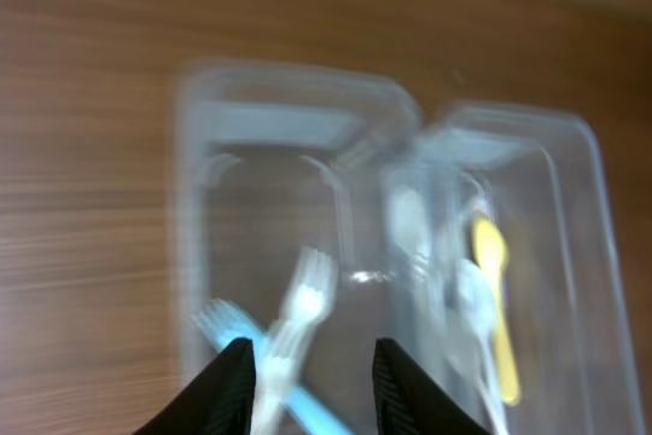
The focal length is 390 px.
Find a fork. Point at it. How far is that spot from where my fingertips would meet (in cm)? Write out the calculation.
Where the fingertips would meet: at (314, 357), depth ≈ 9.5 cm
Fork: at (308, 302), depth ≈ 29.3 cm
Ahead = object depth − fingertip depth = 29.3 − 9.5 = 19.8 cm
Right of the fingertips ≈ -0.6 cm
Down from the fingertips ≈ 2.9 cm
Total distance = √(ahead² + right² + down²) = √(19.8² + (-0.6)² + 2.9²) = 20.0 cm
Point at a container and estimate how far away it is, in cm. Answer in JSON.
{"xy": [306, 144], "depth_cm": 30.7}
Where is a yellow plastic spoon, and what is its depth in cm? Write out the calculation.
Position in the image: (490, 251)
Edges: (483, 216), (519, 400)
Span in pixels = √((519 − 483)² + (400 − 216)²) = 187 px
Real span ≈ 16.4 cm
Depth = focal length × real span ÷ span in pixels = 390 × 16.4 ÷ 187 = 34.2 cm
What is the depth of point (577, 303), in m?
0.381
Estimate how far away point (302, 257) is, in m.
0.297
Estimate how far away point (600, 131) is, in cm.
43.5
